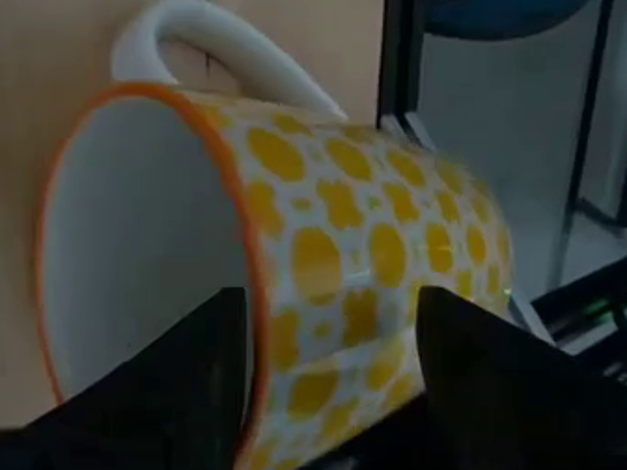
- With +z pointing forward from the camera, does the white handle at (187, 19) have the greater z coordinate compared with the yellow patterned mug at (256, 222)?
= yes
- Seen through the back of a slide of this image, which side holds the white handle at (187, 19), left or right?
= right
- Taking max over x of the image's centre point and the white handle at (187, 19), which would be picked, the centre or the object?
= the centre
